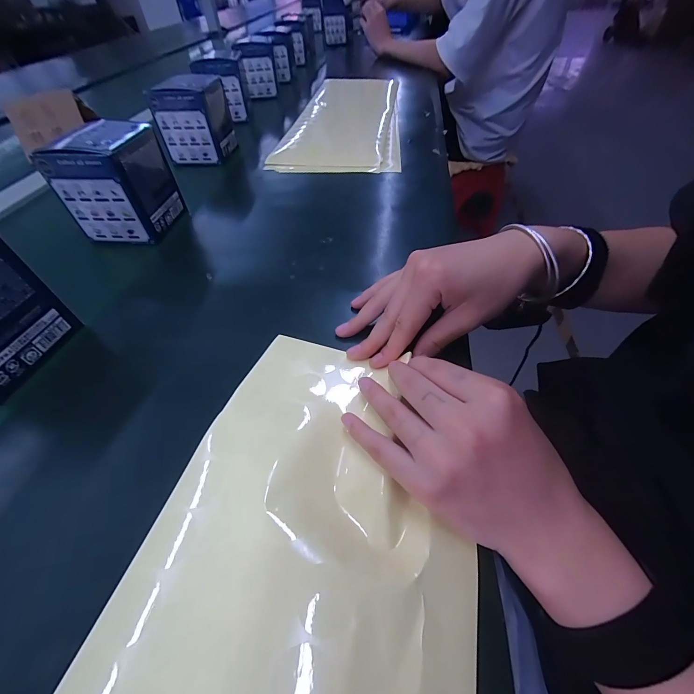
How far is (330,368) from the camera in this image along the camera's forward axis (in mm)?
237

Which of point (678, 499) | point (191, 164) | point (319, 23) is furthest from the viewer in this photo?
point (319, 23)

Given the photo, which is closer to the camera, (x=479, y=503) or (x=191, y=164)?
(x=479, y=503)

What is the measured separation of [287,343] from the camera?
25.2cm

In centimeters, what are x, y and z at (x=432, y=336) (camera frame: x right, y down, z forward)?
(6.0, -0.7, 22.7)

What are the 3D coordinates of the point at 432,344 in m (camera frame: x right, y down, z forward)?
(0.060, -0.002, 0.228)

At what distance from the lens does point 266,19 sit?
5.944ft

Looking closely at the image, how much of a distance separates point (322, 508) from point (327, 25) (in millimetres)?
1468

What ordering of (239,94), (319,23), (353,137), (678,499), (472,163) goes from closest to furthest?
1. (678,499)
2. (239,94)
3. (353,137)
4. (472,163)
5. (319,23)

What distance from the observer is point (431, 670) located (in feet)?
0.42

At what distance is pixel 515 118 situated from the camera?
3.303ft

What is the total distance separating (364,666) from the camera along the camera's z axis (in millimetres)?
123

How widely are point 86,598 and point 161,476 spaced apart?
0.193 feet

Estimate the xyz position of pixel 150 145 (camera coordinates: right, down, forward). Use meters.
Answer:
(-0.202, -0.207, 0.332)

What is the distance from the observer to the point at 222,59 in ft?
1.81

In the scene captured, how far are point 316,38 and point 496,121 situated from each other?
37.57 inches

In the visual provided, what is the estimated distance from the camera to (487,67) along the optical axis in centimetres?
88.1

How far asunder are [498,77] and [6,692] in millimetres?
1328

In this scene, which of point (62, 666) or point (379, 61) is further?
point (379, 61)

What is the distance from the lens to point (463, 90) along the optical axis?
0.97 metres

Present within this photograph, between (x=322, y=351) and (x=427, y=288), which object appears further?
(x=322, y=351)

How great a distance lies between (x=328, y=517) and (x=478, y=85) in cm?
118.1

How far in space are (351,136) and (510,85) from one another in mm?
483
